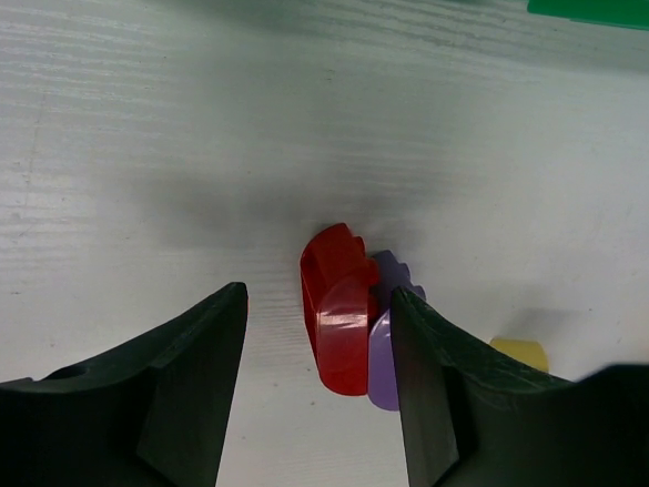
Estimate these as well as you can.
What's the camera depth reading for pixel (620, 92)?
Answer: 16.5 centimeters
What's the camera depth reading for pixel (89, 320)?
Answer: 16.5 centimeters
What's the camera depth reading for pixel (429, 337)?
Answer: 9.5 centimeters
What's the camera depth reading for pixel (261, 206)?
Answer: 15.7 centimeters
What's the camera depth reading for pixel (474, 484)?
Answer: 6.8 centimeters
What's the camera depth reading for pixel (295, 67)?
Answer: 13.5 centimeters
